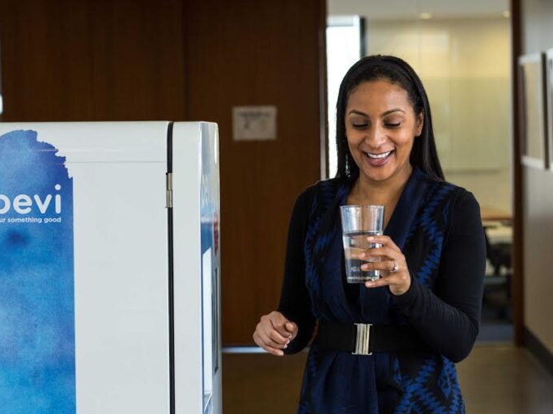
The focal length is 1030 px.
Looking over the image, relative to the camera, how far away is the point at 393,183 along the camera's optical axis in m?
1.91

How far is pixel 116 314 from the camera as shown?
65.7 inches

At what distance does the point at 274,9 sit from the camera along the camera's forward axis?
23.9ft

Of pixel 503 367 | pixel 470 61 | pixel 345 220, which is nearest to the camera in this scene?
pixel 345 220

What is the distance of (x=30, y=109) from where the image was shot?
727cm

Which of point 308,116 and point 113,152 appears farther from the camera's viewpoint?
point 308,116

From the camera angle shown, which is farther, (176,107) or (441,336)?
(176,107)

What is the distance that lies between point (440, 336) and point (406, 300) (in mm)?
113

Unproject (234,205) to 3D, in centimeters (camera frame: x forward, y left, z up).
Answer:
(739, 30, 1)

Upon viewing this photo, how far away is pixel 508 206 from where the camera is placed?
8565 mm

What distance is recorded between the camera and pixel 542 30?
21.8ft

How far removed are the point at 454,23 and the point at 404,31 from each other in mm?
534

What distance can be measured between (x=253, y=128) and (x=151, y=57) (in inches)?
34.8

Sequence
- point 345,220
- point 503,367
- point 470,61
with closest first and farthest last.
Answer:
point 345,220
point 503,367
point 470,61

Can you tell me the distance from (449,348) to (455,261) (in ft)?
0.51

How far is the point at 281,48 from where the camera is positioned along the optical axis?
729 cm

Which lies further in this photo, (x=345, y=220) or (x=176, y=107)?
(x=176, y=107)

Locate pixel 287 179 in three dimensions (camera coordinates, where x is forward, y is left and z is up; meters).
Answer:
(7.35, -0.08, 0.20)

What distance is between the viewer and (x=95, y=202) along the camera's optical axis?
1657 mm

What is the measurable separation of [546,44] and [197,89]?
242cm

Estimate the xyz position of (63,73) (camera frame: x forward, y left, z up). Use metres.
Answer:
(7.28, 1.52, 0.95)

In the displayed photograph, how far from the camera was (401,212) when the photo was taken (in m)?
1.86

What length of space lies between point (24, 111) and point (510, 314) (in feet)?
14.5
